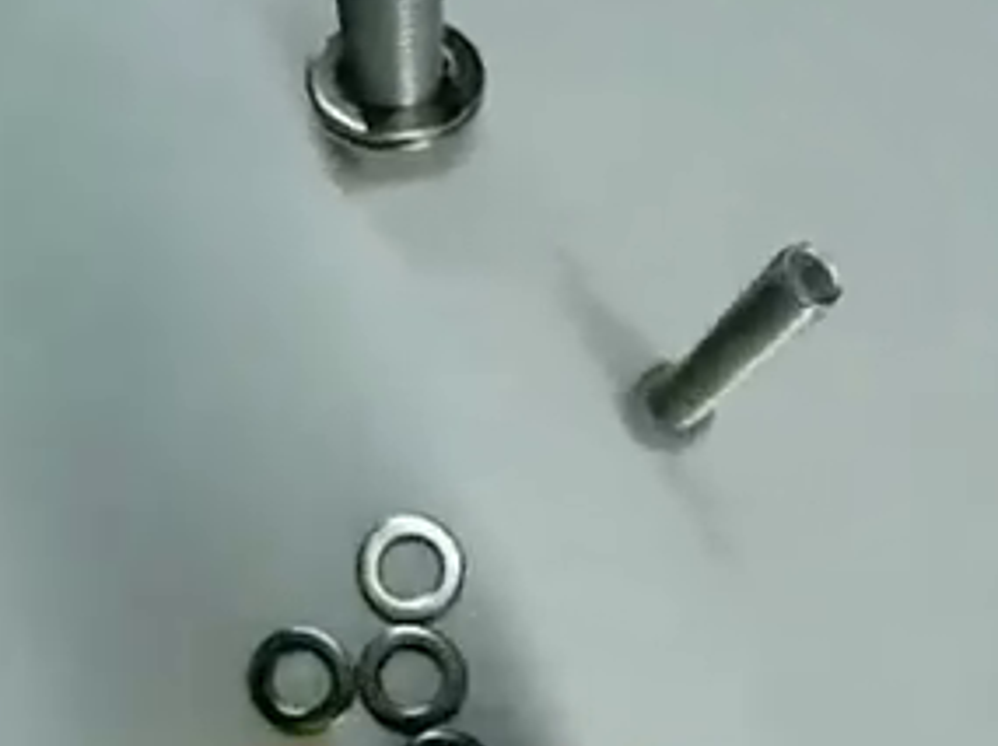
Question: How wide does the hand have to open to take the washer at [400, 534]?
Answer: around 19mm

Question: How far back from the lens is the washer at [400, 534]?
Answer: around 133mm

